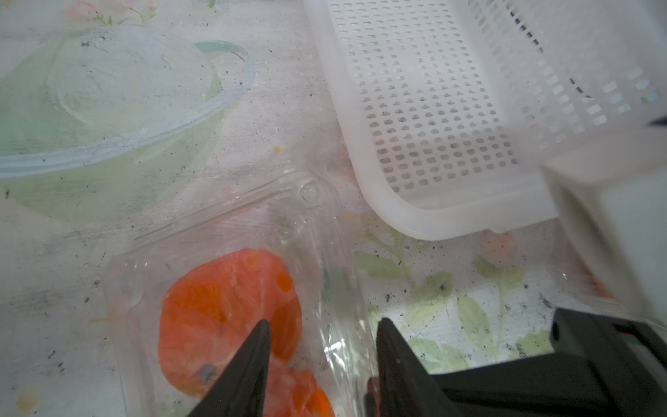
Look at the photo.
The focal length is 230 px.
Question: How far forward until the jaws are level with the container at [281, 219]? A rough figure will do.
Answer: 5 in.

Question: Is the container at [281, 219] further left than the gripper is?
Answer: yes

